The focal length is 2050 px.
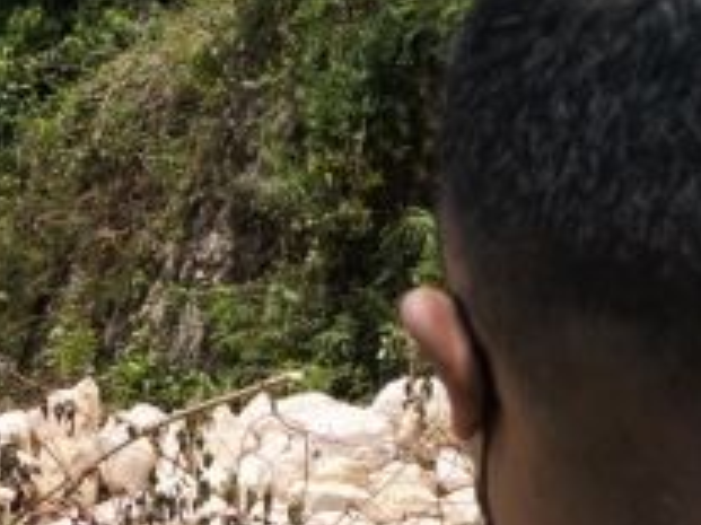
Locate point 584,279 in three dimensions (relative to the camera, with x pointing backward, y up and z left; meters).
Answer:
(-0.83, -0.01, -0.09)

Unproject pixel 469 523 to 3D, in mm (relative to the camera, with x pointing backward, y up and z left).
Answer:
(-3663, -465, -211)

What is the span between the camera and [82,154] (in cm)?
916

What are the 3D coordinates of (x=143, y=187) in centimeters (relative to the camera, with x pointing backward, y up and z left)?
(-883, 32, 89)

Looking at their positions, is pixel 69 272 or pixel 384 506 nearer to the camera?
pixel 384 506

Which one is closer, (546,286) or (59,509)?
(546,286)

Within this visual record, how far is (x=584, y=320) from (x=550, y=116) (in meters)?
0.08

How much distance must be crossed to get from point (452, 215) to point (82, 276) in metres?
8.10

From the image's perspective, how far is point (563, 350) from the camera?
848 mm

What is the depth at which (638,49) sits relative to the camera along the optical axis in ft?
2.77

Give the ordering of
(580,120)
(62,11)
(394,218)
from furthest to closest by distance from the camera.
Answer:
(62,11) > (394,218) > (580,120)

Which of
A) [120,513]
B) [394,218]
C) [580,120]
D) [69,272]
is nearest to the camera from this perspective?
[580,120]

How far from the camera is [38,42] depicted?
10940mm

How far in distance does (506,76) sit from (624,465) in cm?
17

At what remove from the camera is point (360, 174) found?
289 inches

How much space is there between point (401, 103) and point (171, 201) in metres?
1.63

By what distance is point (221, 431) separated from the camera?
4.82m

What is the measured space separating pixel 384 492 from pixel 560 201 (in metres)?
3.29

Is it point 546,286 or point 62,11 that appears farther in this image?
point 62,11

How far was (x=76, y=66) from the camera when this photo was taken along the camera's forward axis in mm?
10422

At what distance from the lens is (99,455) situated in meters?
4.06

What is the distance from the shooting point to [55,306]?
909 centimetres

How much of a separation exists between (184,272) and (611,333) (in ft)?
24.6
